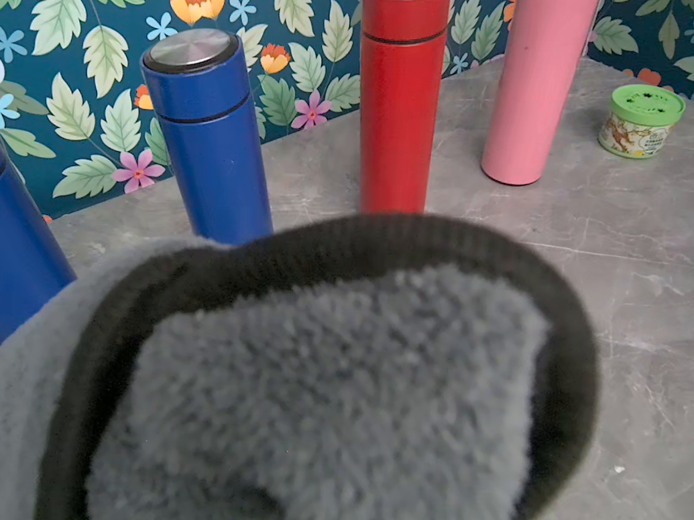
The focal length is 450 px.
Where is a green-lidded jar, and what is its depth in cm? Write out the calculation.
Position in the image: (647, 107)
Edges: (630, 158), (653, 86)
Size in pixels = sqrt((653 - 630)**2 + (158 - 86)**2) = 76 px
Actual size ~ 8.2 cm
Distance = focal length * actual size / size in pixels = 450 * 8.2 / 76 = 48.6 cm
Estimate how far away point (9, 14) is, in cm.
43.7
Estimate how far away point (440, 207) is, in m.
0.488
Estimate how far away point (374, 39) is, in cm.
33.7
